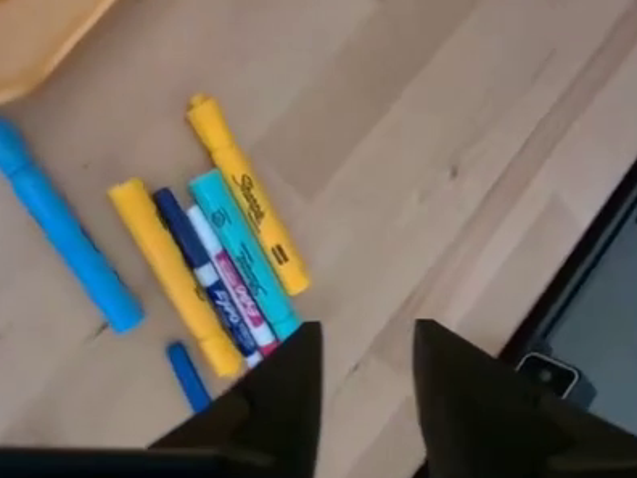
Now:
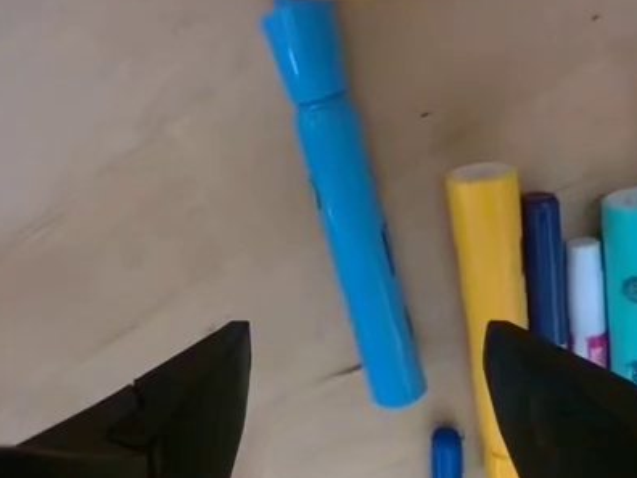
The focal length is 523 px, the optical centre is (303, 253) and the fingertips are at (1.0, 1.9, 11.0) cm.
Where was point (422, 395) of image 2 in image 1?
[144, 316]
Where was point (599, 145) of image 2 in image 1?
[178, 159]
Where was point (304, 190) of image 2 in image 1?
[31, 225]
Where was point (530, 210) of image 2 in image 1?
[157, 197]
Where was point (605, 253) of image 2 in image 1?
[201, 208]
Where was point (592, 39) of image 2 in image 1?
[150, 112]
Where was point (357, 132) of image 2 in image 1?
[48, 181]
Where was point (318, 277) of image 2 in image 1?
[59, 275]
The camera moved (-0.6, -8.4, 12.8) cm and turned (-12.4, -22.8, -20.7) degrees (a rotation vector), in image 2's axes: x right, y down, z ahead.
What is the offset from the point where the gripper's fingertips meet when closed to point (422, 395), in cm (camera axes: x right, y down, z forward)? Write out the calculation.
Same point in image 1: (144, 316)
Lens distortion: small
Corrected for the turn = (144, 316) rotated by (12.4, 22.8, 20.7) degrees = (362, 182)
Disparity in y = 182 − 395 = -213 px
Pixels from centre = 182 − 253 = -71 px
Depth = (focal length × move down − pixels from centre × move ahead) / disparity = (523 × (-8.4) − (-71) × 12.8) / (-213) = (-4393.2 − (-908.8)) / (-213) = -3484.4 / (-213) = 16.4 cm
Right of the camera = (x − centre x) × depth / focal length = (422 − 303) × 16.4 / 523 = 3.7 cm
Down from the camera = (y − centre y) × depth / focal length = (395 − 253) × 16.4 / 523 = 4.5 cm
Offset = (right, down, depth) − fingertips = (3.7, 4.5, 16.4) − (1.0, 1.9, 11.0) = (2.7, 2.6, 5.4) cm
If I closed now, would that point be between the fingertips? no
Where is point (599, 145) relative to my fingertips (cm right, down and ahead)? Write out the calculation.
Same point in image 1: (178, 159)
Lens distortion: small
Corrected for the turn = (178, 159) rotated by (12.4, 22.8, 20.7) degrees = (450, 34)
Disparity in x = 450 − 599 = -149 px
Pixels from centre = 450 − 303 = 147 px
Depth = (focal length × move right − pixels from centre × move ahead) / disparity = (523 × (-0.6) − 147 × 12.8) / (-149) = (-313.8 − 1881.6) / (-149) = -2195.4 / (-149) = 14.7 cm
Right of the camera = (x − centre x) × depth / focal length = (599 − 303) × 14.7 / 523 = 8.3 cm
Down from the camera = (y − centre y) × depth / focal length = (145 − 253) × 14.7 / 523 = -3.0 cm
Offset = (right, down, depth) − fingertips = (8.3, -3.0, 14.7) − (1.0, 1.9, 11.0) = (7.3, -4.9, 3.7) cm
If I closed now, would that point be between the fingertips? no
